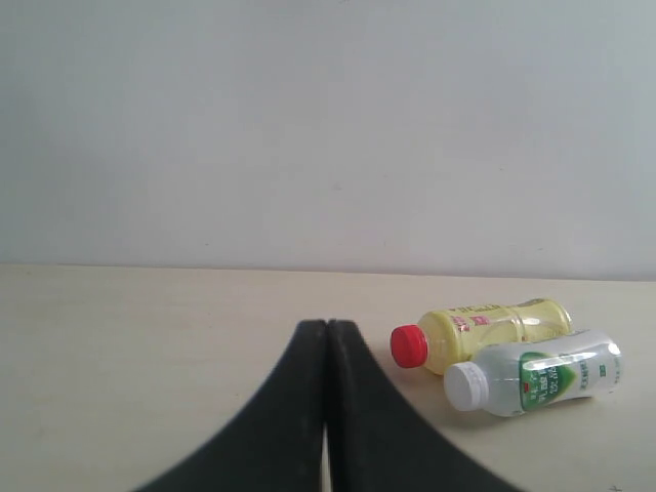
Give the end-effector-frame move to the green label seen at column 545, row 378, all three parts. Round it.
8 in to the right, 8 in down, 11 in forward
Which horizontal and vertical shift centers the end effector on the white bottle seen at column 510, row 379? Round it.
6 in to the right, 8 in down
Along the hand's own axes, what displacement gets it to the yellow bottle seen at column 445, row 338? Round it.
4 in to the right, 8 in down, 13 in forward
